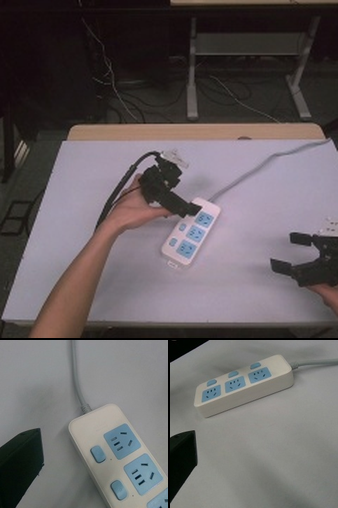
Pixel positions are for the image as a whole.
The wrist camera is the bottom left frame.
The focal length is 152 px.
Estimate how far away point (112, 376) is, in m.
0.252
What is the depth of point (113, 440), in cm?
17.3
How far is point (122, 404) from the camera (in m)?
0.231
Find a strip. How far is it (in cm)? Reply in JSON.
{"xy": [125, 458], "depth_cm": 16.6}
